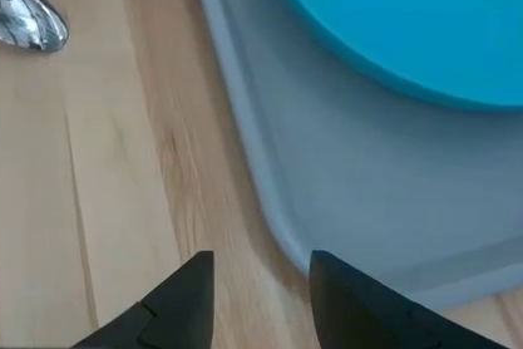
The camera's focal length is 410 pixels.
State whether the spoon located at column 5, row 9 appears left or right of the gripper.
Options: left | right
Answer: left
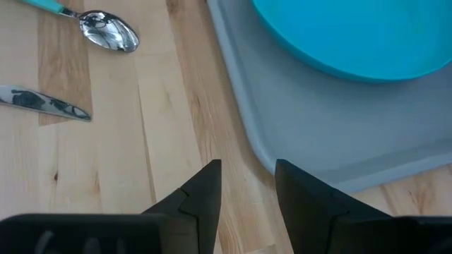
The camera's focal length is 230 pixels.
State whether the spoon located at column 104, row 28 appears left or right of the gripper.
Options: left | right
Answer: left
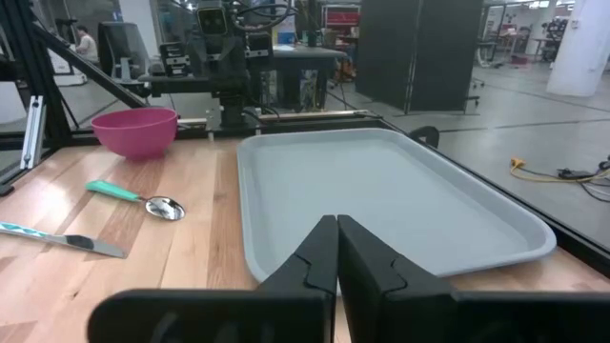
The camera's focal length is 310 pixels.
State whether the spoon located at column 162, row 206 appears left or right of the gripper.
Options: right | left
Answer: left
